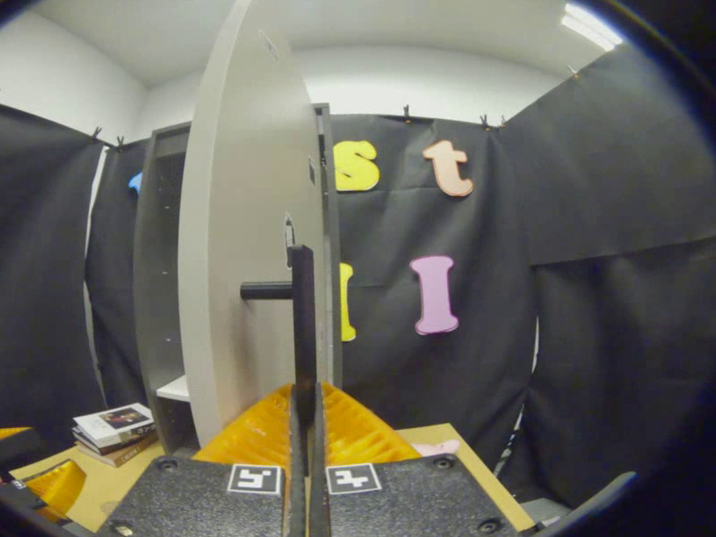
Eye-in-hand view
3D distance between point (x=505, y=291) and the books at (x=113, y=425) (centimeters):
132.6
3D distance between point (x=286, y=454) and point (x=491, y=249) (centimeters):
103.9
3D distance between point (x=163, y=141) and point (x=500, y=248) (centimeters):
106.7
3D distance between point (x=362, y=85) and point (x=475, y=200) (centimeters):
80.1
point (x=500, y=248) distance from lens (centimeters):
96.3
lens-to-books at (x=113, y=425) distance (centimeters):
45.0
